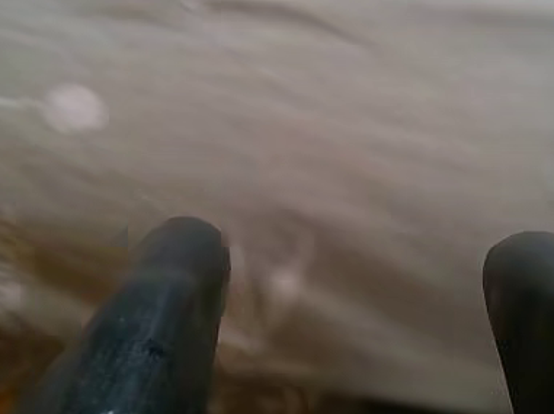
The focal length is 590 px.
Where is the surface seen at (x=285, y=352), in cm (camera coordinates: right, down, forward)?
(0.3, 5.6, 22.2)

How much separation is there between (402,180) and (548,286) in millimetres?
138

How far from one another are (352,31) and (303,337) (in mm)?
121

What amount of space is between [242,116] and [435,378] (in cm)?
12.5

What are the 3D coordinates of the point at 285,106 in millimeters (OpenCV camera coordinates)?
(3, -38, 222)

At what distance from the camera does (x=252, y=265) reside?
0.215 m

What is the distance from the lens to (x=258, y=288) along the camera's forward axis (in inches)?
8.50

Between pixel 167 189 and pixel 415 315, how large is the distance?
102 mm

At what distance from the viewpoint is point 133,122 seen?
222 mm

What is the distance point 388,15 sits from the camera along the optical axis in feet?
0.764

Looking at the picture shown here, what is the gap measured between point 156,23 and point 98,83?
0.033 metres

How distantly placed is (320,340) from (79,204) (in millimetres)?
102

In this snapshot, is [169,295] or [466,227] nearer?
[169,295]

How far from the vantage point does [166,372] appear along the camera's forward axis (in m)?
0.063

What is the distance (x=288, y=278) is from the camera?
0.214 m

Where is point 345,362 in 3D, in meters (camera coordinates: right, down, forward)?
(0.026, 0.060, 0.222)

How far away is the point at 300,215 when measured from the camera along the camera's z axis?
8.37 inches

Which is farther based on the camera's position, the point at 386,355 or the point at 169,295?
the point at 386,355

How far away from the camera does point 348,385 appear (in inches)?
8.94

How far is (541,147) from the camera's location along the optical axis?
214mm
